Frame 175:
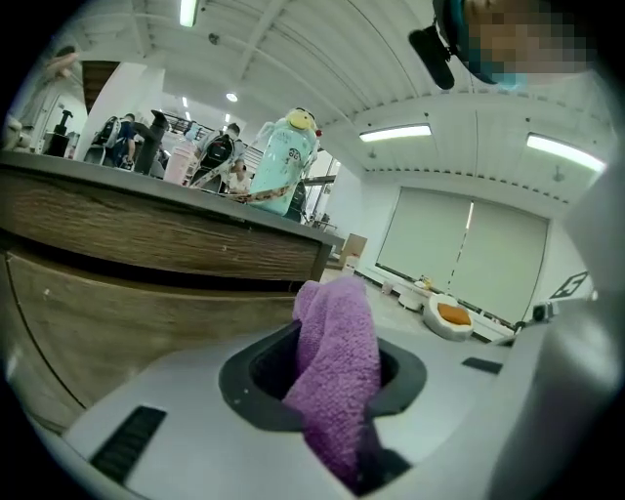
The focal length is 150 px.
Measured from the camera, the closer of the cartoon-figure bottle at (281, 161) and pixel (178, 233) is pixel (178, 233).
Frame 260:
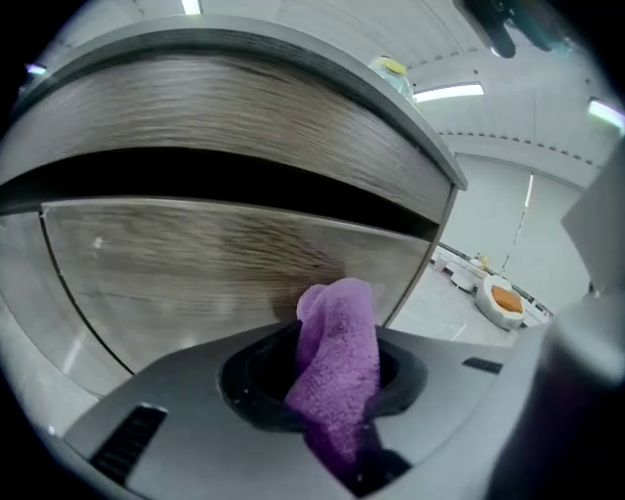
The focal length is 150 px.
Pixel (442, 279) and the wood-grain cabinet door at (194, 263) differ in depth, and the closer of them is the wood-grain cabinet door at (194, 263).
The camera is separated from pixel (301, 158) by 0.069 metres.
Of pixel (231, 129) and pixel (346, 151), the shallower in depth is pixel (231, 129).
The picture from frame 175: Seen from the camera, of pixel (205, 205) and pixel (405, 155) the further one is pixel (405, 155).
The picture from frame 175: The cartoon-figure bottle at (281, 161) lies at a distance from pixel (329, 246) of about 0.153 metres.
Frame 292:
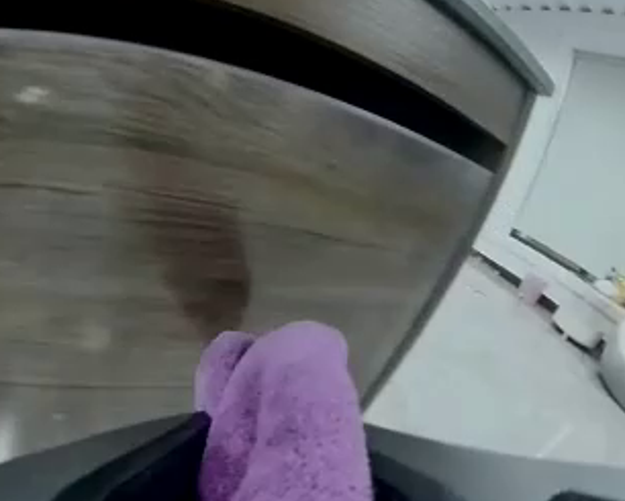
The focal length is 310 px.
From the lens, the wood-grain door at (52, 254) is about 0.113 metres away.
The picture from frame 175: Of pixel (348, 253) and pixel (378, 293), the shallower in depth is pixel (378, 293).
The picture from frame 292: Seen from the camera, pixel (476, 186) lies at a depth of 0.233 metres.
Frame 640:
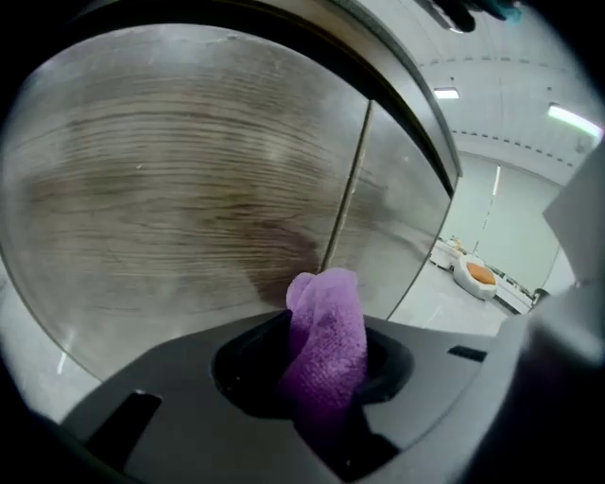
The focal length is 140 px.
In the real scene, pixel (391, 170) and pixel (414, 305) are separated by 1.263 metres, point to point.
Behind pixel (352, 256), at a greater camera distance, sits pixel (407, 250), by 0.073 metres.
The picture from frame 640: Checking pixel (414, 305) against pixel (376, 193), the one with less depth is pixel (376, 193).
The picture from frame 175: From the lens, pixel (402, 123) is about 1.678 metres away.
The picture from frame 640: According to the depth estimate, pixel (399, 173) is 0.122 metres from the camera.
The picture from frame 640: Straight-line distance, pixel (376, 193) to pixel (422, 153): 0.101 metres.
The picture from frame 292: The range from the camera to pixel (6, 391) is 0.126 metres.
